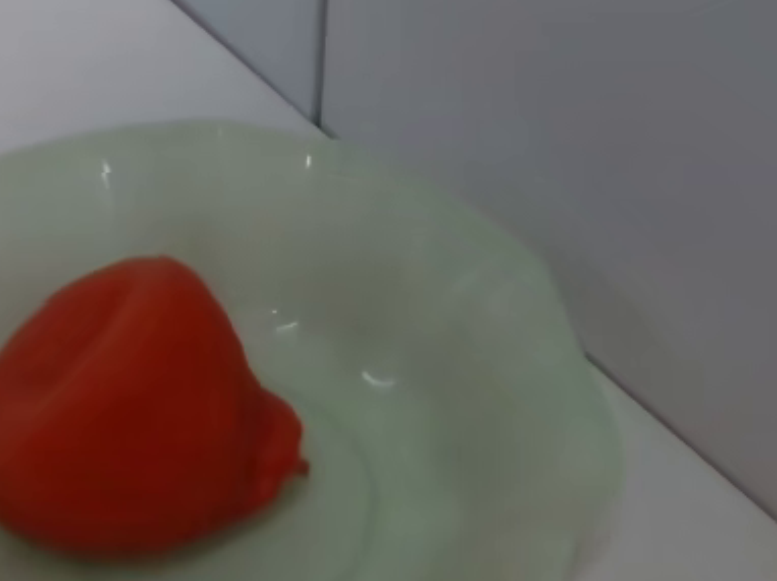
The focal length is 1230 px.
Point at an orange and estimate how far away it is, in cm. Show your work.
Position in the image: (112, 411)
Edge pixels: (34, 314), (193, 541)
Size in the image = √((193 − 34)² + (541 − 314)²) = 277 px
Real size ≈ 7.7 cm
Distance from the camera = focal length × real size ÷ size in the image = 1230 × 7.7 ÷ 277 = 34.2 cm
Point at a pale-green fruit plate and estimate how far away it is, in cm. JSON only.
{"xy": [491, 525], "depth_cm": 36.2}
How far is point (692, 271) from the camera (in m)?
0.385
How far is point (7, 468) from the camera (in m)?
0.313
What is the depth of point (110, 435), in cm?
31.3
